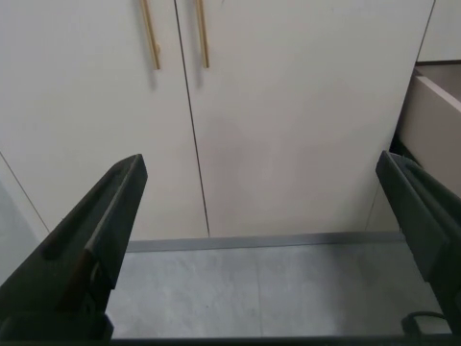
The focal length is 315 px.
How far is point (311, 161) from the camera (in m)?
0.69
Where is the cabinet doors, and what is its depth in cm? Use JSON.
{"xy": [298, 114], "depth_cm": 61.5}
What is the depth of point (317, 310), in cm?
77.8
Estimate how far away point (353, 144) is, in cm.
66.1
